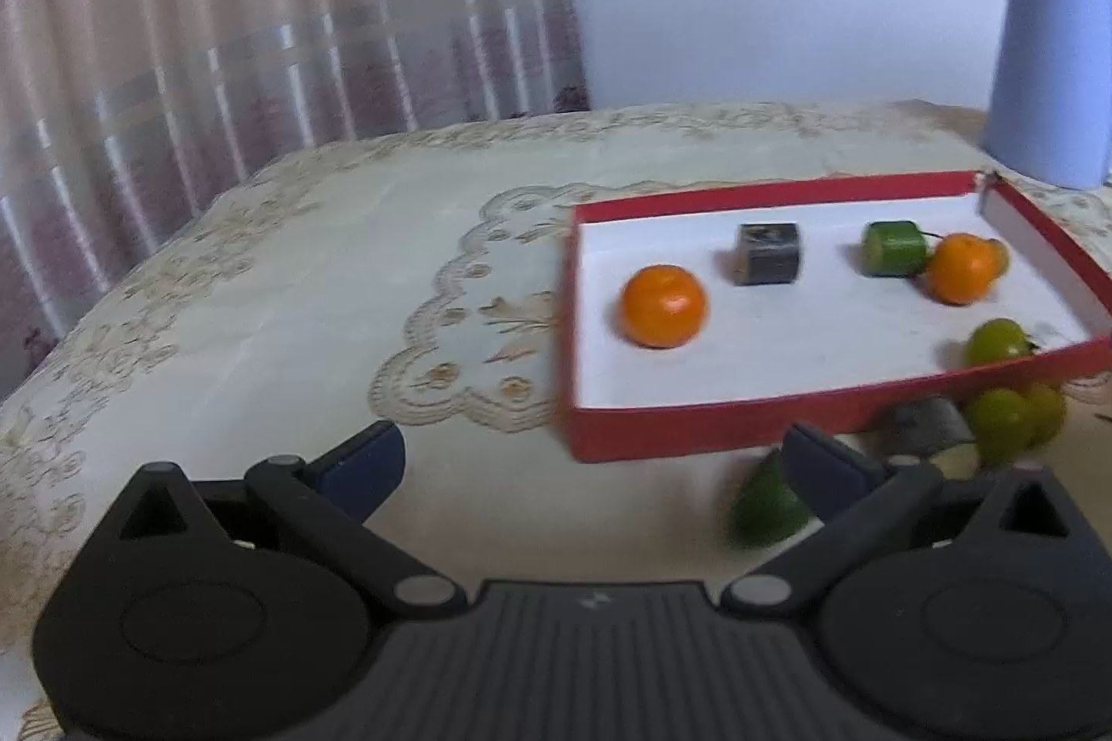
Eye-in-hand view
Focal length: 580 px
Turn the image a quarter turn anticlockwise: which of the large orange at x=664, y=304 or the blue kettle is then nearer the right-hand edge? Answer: the large orange
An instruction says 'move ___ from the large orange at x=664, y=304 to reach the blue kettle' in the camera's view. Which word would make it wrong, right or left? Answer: left
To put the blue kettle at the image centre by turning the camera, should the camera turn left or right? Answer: right
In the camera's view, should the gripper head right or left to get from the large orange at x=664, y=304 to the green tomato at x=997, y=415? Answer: right
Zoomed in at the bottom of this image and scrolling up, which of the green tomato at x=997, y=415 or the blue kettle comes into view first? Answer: the green tomato
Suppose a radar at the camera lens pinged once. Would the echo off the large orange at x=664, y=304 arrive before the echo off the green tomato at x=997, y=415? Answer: no
